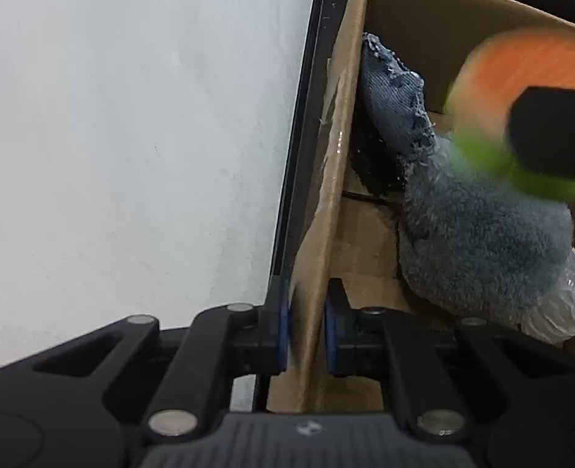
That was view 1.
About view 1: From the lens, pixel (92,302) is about 22.0cm away.
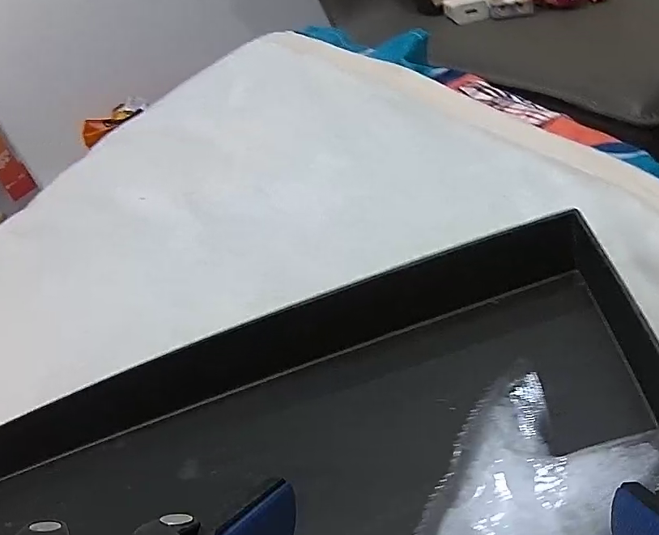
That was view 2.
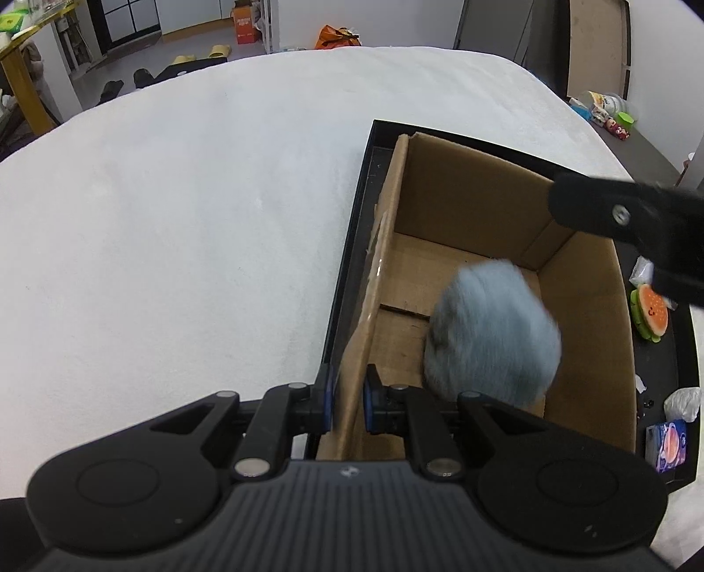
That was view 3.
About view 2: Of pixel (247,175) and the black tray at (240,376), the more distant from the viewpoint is pixel (247,175).
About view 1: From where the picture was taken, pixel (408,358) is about 8.1cm away.
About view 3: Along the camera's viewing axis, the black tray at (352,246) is 24.2cm out.
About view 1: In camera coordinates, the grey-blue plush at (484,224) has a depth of 15.3cm.
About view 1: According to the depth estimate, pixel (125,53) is 28.0cm from the camera.
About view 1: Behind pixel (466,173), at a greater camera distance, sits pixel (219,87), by 11.2cm.
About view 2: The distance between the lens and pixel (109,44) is 129.0cm.
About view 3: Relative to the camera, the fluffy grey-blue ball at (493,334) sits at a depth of 13.9cm.
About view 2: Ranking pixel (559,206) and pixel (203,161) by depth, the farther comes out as pixel (203,161).
